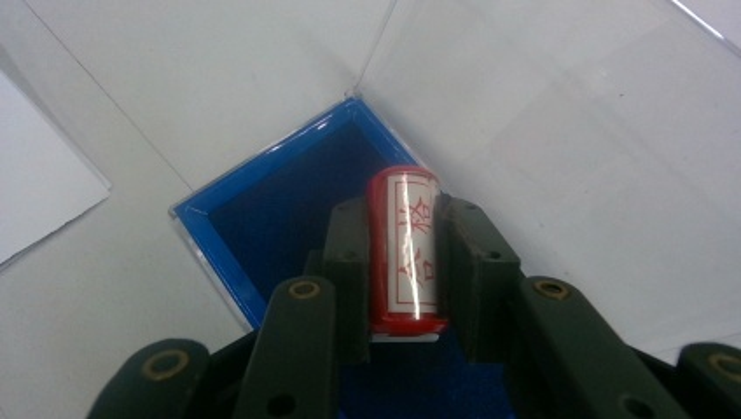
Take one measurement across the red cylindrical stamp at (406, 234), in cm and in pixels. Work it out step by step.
Actual size ≈ 4.2 cm
Edges: (404, 166), (409, 337)
Size in the image = √((409 - 404)² + (337 - 166)²) = 171 px
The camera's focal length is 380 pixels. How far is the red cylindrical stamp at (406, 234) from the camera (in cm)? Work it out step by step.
Distance from the camera = focal length · actual size / size in the image = 380 · 4.2 / 171 = 9.3 cm
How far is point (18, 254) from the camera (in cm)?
14.1
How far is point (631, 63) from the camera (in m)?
0.191
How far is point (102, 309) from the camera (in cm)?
13.7
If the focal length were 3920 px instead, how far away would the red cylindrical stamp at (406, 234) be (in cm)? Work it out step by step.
Distance from the camera = focal length · actual size / size in the image = 3920 · 4.2 / 171 = 96.3 cm
